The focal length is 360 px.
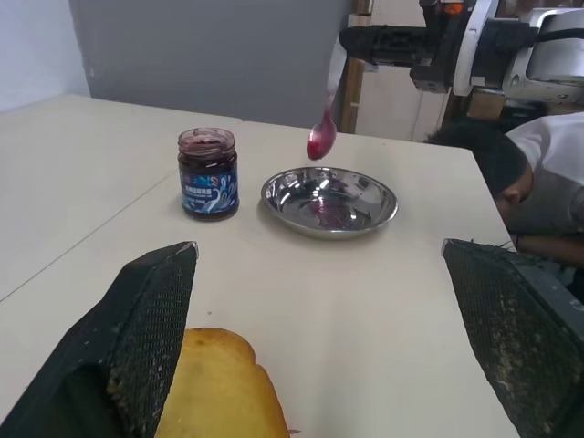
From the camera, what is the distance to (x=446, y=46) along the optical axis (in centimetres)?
26.0

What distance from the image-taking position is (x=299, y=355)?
0.748 feet

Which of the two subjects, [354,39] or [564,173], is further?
[564,173]

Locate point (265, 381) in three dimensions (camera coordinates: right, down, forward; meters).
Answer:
(-0.014, 0.085, 0.187)

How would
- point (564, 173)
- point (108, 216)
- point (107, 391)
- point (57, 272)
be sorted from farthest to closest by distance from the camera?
point (564, 173), point (108, 216), point (57, 272), point (107, 391)

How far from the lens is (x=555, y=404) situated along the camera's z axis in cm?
6.1

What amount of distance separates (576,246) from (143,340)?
1.066 meters

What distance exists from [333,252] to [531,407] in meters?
0.257

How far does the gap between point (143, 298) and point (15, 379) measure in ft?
0.678

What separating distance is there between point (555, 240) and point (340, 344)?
0.886 metres

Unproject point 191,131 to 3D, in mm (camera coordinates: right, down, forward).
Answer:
(-96, -84, 346)

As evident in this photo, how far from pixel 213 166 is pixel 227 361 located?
7.29 inches

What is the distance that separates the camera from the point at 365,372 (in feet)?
0.719

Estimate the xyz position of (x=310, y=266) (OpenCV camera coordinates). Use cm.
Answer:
(1.7, 4.0, 30.6)

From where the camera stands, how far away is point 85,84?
30.45 inches

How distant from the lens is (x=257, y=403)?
0.174m

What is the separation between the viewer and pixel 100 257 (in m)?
0.303

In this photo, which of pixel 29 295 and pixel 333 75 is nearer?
pixel 29 295

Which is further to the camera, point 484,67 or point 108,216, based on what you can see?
point 108,216

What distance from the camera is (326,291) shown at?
0.917 feet

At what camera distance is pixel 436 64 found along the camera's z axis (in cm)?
26.9

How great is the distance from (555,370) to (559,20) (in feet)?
0.872

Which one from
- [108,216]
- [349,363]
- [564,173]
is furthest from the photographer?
[564,173]
